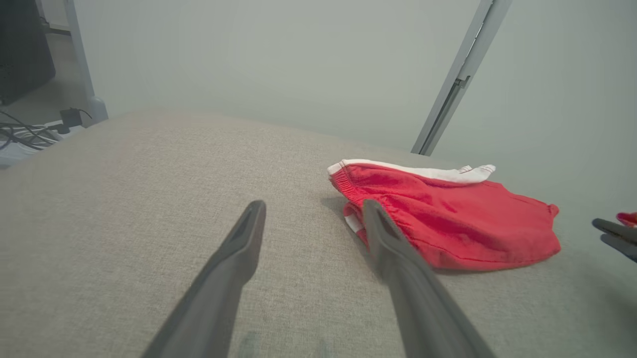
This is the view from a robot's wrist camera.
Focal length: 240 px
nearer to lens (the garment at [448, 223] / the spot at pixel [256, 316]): the spot at pixel [256, 316]
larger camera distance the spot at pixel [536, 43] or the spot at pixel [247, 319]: the spot at pixel [536, 43]
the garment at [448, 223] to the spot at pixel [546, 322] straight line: 123 millimeters
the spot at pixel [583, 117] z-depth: 701 millimeters
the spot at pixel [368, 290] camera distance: 196 millimeters
